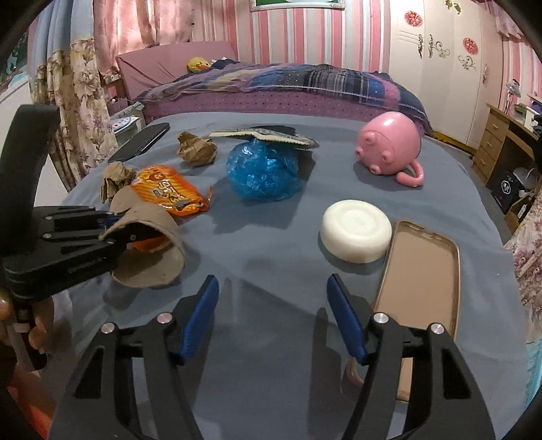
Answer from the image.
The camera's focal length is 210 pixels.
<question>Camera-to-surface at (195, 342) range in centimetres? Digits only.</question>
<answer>7.3</answer>
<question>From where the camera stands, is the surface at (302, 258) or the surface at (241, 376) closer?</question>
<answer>surface at (241, 376)</answer>
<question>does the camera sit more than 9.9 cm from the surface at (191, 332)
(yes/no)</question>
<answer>No.</answer>
